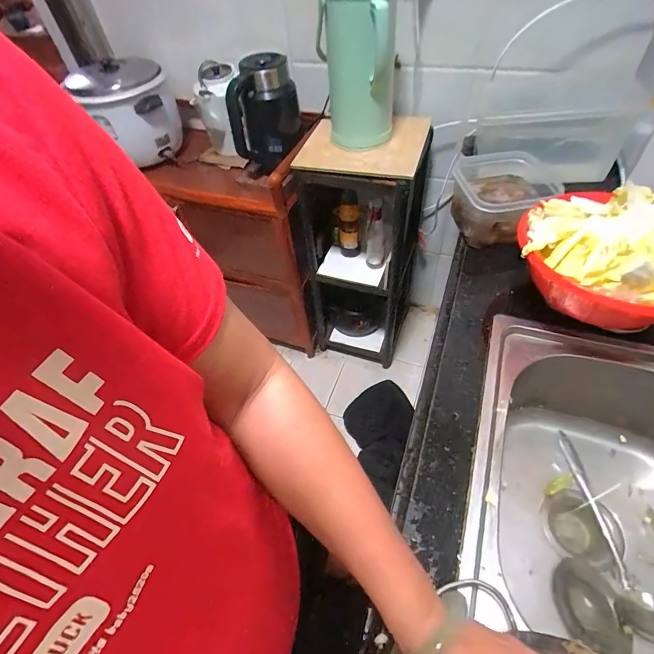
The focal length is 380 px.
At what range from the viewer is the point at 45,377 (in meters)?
0.147

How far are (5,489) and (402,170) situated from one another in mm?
876

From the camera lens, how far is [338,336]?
145.8 centimetres

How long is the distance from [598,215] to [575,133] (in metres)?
0.323

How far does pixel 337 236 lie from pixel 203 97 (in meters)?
0.525

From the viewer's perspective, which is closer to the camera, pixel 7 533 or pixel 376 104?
pixel 7 533

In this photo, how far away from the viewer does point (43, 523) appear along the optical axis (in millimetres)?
146

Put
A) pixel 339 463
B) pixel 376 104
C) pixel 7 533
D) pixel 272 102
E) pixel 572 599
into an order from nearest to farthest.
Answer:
pixel 7 533 → pixel 339 463 → pixel 572 599 → pixel 376 104 → pixel 272 102

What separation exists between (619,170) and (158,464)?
0.964 meters

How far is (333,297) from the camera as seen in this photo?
52.66 inches

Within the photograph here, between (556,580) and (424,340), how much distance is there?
1057 millimetres

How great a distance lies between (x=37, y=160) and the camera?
0.149 metres

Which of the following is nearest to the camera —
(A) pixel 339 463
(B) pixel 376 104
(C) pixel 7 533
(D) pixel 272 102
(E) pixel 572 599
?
(C) pixel 7 533

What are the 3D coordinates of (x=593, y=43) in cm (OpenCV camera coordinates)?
(68.3, -72.5, 97.3)

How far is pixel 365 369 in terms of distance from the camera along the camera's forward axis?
1435 millimetres

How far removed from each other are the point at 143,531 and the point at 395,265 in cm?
113.8

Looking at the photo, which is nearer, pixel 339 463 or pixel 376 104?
pixel 339 463

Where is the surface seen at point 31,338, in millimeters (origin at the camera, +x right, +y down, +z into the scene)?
(-111, 4, 142)

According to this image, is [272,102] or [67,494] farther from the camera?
[272,102]

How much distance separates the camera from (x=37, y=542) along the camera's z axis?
0.146 m

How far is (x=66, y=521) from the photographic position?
15.0 cm

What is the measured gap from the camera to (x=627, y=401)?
59.6 cm

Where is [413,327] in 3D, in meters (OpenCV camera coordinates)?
(0.368, 0.001, 1.607)
